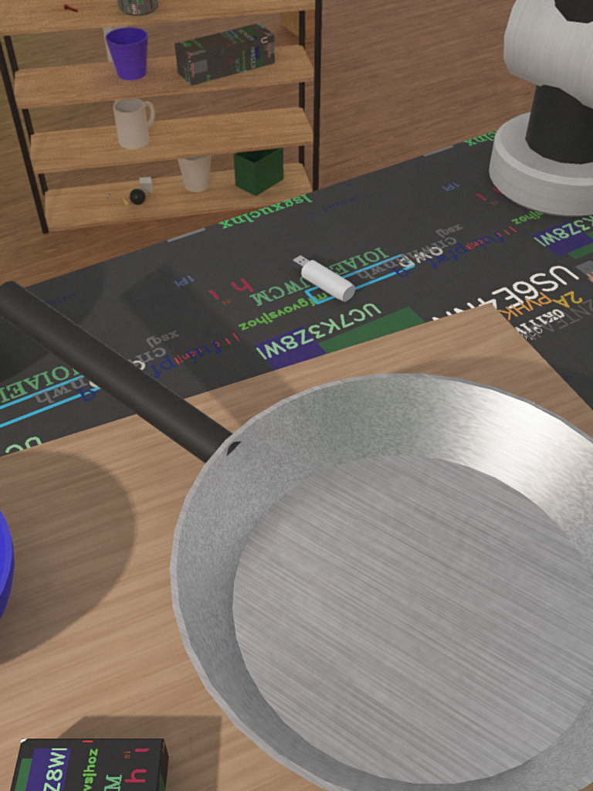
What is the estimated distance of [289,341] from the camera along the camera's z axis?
1.880 feet

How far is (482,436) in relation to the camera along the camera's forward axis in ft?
1.589

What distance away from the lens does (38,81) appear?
1.872 metres

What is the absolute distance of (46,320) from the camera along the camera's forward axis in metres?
0.484

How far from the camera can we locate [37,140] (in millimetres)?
2001

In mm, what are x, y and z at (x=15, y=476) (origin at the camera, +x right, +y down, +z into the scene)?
(-163, 47, 492)

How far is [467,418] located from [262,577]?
14.8cm

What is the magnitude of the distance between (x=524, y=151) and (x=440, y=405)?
294mm

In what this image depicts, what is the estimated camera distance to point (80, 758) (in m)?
0.359

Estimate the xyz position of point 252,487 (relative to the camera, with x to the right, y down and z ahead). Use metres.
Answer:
(-0.024, 0.050, 0.462)

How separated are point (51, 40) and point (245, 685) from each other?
9.225 feet

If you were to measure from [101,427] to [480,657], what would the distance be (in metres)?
0.258

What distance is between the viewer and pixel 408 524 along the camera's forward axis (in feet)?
1.520

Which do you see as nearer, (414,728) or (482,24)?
(414,728)

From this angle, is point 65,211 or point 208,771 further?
point 65,211

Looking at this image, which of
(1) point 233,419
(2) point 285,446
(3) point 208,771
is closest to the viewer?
(3) point 208,771

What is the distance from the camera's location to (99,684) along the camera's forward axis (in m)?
0.405

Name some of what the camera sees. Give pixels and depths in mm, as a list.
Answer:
- pan [380, 573]: 442 mm
